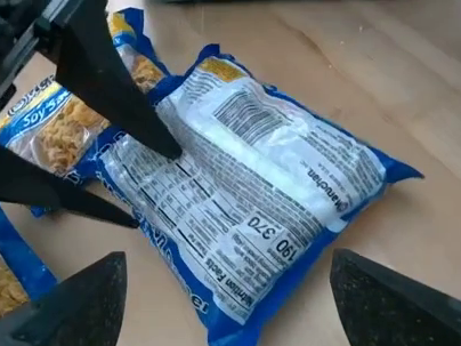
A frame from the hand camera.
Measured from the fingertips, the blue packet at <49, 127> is 0.179 m away.
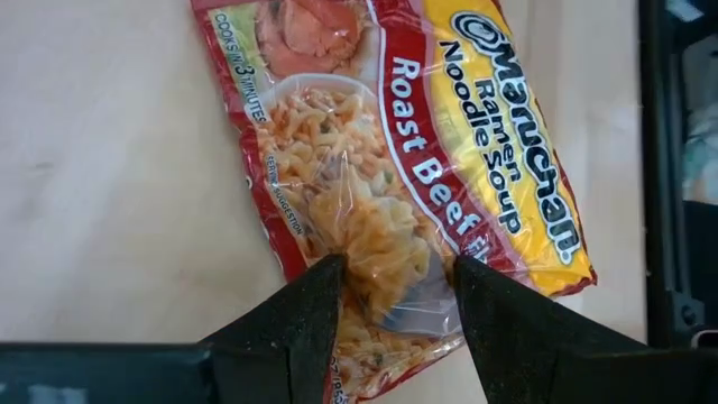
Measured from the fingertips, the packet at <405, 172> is 0.029 m away.
